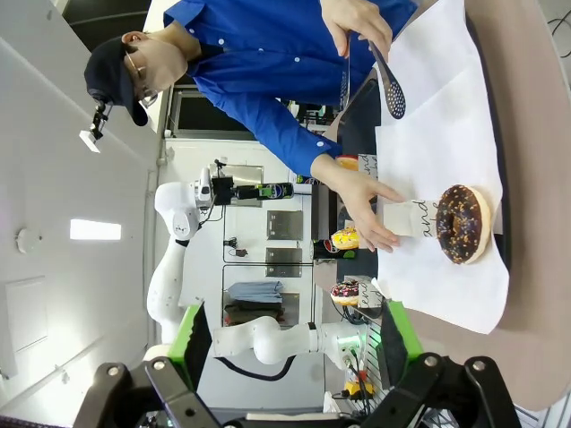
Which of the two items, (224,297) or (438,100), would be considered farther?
(224,297)

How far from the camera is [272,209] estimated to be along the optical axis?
4185 mm

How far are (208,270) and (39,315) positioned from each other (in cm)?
233.5

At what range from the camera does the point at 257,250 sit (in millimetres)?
4083

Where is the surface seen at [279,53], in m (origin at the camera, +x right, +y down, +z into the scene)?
(-0.014, -0.360, 0.667)

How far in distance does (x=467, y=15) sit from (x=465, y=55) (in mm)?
79

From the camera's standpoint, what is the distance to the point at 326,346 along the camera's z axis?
3.756 feet

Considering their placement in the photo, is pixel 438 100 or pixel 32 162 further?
pixel 32 162

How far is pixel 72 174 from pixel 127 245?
1.217 m

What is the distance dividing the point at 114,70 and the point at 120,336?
320.2cm

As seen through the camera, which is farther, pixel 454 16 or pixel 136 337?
pixel 136 337

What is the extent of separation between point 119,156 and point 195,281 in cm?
180.3

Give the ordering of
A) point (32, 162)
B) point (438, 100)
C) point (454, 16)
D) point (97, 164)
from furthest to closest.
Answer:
point (97, 164)
point (32, 162)
point (438, 100)
point (454, 16)

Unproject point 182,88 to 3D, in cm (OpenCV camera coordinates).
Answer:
(-150.8, -185.0, 435.7)

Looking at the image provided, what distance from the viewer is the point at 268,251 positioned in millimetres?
4088

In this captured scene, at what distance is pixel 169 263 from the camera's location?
0.905 metres

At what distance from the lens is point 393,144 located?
1.727 feet

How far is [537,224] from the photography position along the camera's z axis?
255mm

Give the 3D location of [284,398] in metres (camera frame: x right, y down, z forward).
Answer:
(-0.011, 2.242, 3.499)

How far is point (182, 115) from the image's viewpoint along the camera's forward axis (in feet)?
14.322

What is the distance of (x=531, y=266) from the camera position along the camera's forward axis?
26.1cm

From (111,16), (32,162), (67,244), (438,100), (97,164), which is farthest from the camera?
(111,16)

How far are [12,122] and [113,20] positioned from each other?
2335mm
